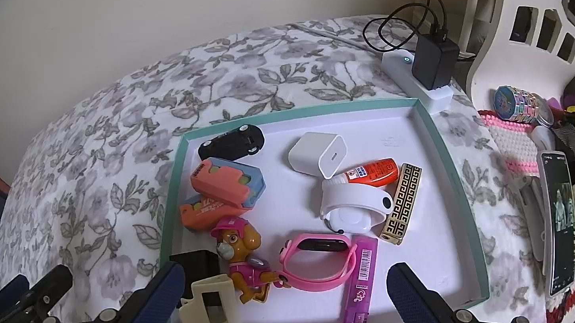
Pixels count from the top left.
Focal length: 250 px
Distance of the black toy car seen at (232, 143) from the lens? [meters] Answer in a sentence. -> The distance between the lens and the black toy car seen at (232, 143) is 0.259 m.
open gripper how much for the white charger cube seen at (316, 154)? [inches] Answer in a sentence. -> The white charger cube seen at (316, 154) has a width of 2.0 in.
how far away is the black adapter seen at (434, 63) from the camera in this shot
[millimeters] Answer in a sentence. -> The black adapter seen at (434, 63) sits 214 mm from the camera.
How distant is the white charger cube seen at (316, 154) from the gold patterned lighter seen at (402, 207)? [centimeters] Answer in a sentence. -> The Euclidean distance from the gold patterned lighter seen at (402, 207) to the white charger cube seen at (316, 154) measures 9.2 cm.
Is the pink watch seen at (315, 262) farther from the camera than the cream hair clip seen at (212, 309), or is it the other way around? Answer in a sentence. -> In this photo, of the pink watch seen at (315, 262) and the cream hair clip seen at (212, 309), the more distant one is the pink watch.
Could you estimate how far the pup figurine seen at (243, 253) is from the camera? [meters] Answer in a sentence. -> The range from the camera to the pup figurine seen at (243, 253) is 0.197 m.
